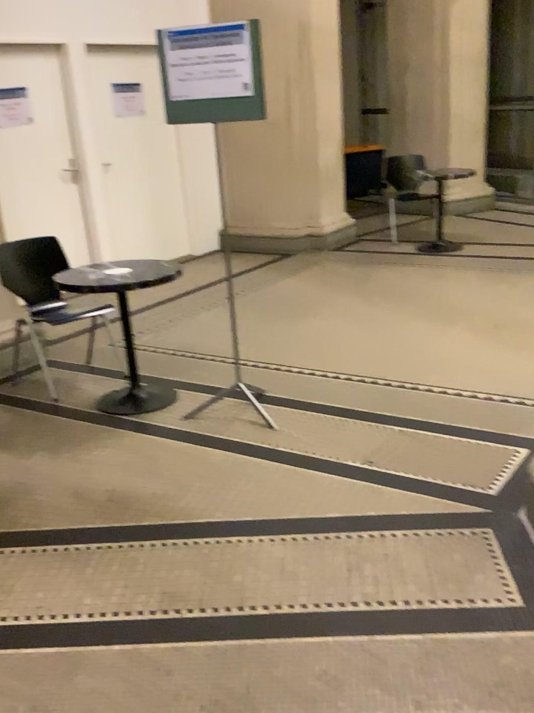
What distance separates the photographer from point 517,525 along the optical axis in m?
2.80

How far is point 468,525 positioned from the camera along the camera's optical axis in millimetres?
2837

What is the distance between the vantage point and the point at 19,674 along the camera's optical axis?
2.26 meters

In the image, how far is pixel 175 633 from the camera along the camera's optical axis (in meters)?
2.39

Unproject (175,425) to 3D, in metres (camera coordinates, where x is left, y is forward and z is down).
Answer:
(0.46, 3.95, 0.35)

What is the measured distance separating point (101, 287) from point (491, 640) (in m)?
2.64

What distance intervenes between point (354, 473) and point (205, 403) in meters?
1.15

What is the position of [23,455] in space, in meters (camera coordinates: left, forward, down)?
(1.15, 3.76, 0.47)

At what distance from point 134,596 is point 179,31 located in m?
2.52

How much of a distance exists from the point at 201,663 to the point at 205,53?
261 centimetres

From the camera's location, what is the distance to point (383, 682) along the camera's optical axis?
2.11 metres

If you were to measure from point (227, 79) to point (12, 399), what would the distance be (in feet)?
7.01

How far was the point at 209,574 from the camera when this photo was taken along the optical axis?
270 cm

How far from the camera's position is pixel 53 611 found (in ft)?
8.39

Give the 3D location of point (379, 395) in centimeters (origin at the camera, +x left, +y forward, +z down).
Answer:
(-60, 416, 21)

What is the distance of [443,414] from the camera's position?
3.85 m

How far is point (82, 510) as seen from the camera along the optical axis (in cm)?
319

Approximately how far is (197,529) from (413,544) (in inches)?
32.0
